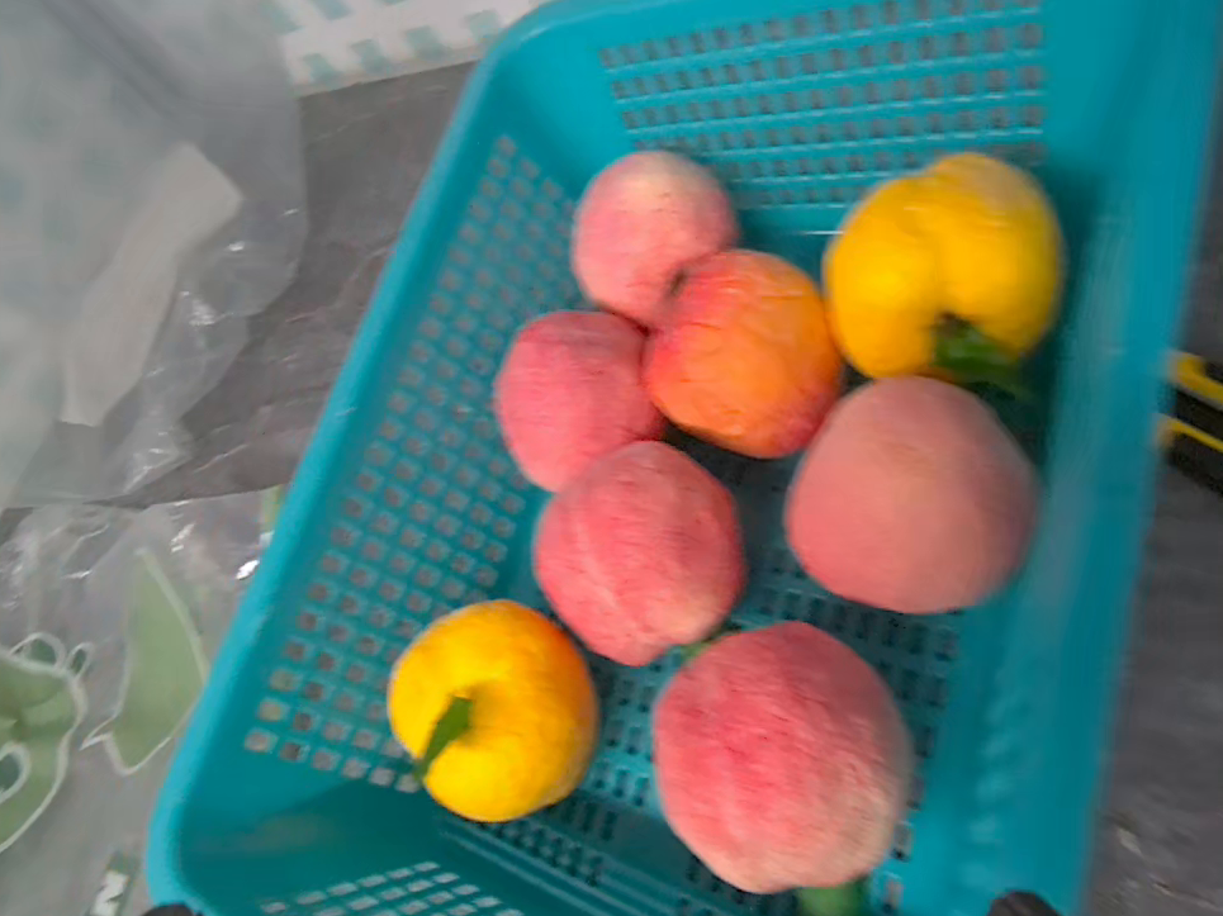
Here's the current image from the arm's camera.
[request] How much jaw opening does the large peach near x=782, y=749 require?
[reply] 7.3 centimeters.
